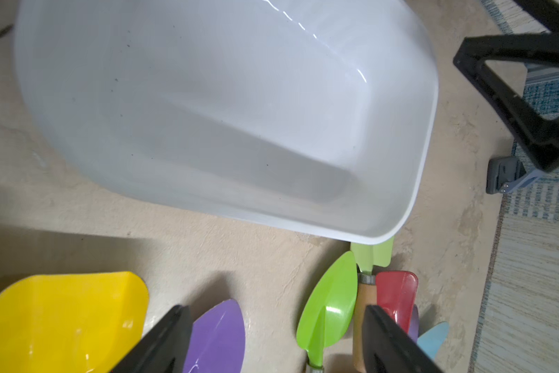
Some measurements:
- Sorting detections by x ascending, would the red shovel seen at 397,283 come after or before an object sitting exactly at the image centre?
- after
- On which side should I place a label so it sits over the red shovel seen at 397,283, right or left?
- right
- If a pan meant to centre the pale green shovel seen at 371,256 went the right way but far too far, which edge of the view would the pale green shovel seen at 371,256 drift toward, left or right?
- left
